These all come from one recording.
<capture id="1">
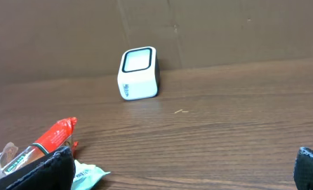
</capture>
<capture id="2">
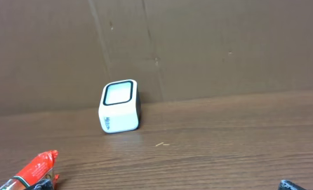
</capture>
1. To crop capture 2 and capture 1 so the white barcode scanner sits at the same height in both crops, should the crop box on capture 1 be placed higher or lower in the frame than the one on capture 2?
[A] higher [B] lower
[A] higher
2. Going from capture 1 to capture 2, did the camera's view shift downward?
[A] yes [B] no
[B] no
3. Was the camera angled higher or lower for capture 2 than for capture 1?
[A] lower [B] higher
[B] higher
